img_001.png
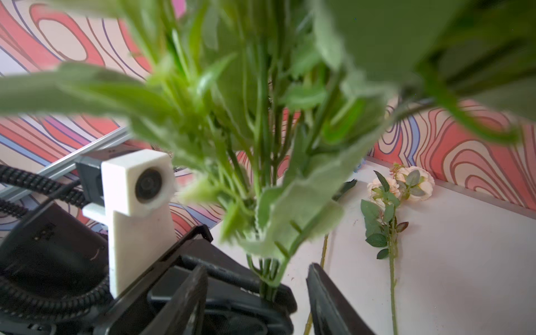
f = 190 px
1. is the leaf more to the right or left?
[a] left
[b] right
[b] right
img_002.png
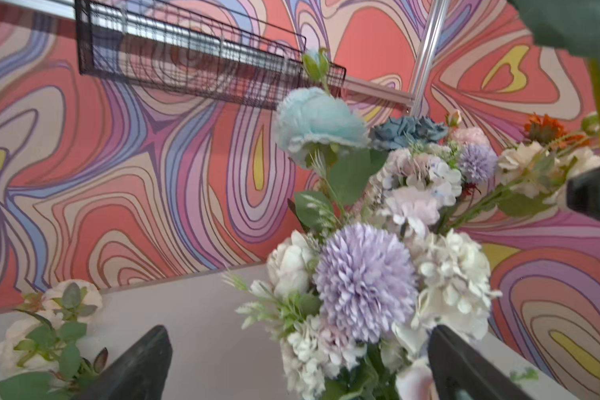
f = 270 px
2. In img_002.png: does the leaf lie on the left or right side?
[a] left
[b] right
[a] left
